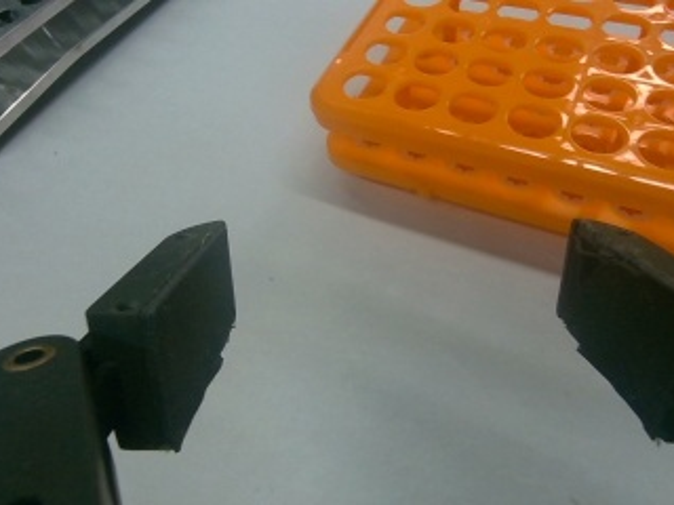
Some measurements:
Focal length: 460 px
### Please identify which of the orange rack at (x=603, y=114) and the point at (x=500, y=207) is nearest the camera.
orange rack at (x=603, y=114)

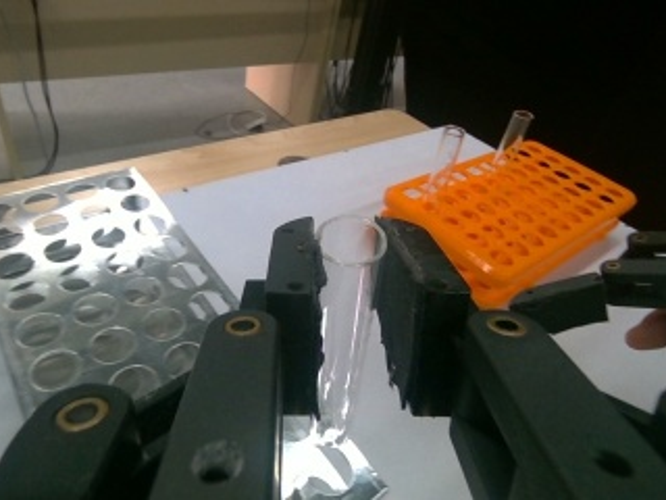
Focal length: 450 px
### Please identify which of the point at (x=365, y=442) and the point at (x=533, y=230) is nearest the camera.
point at (x=365, y=442)

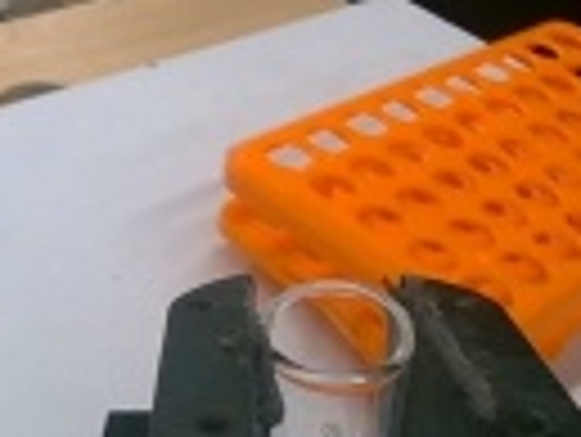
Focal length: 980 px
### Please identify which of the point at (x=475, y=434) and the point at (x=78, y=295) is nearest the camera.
point at (x=475, y=434)

